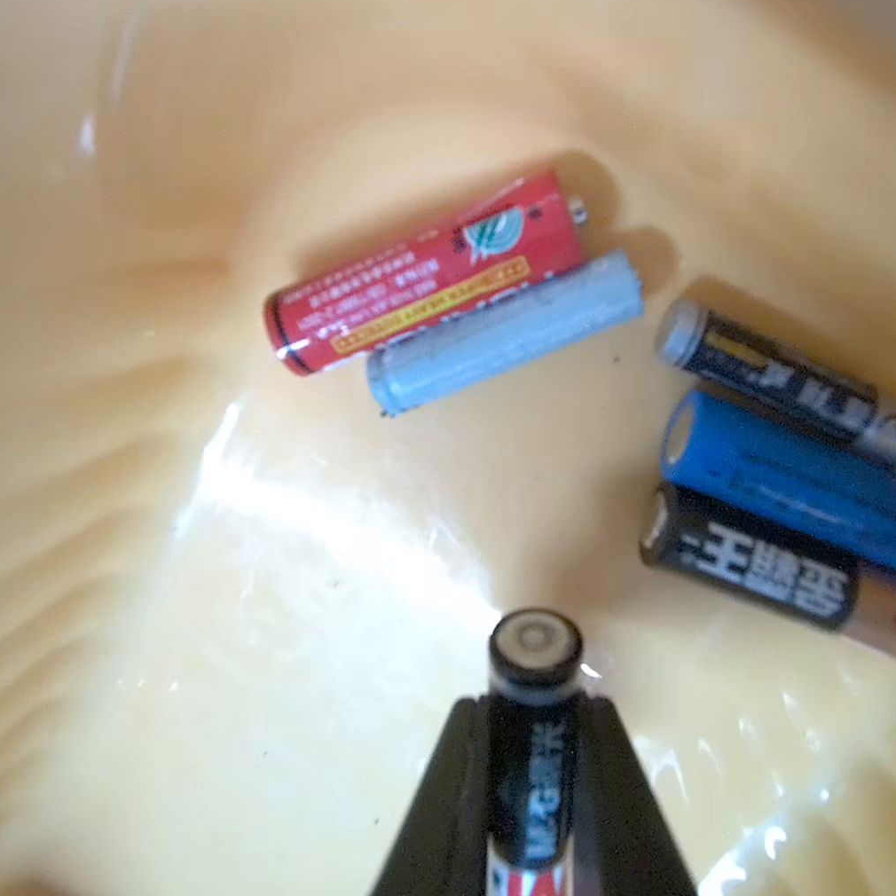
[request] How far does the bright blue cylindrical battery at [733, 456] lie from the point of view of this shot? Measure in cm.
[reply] around 8.8 cm
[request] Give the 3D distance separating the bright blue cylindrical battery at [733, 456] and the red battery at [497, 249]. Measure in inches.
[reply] around 1.7 in
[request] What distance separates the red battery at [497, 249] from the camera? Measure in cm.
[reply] around 8.3 cm
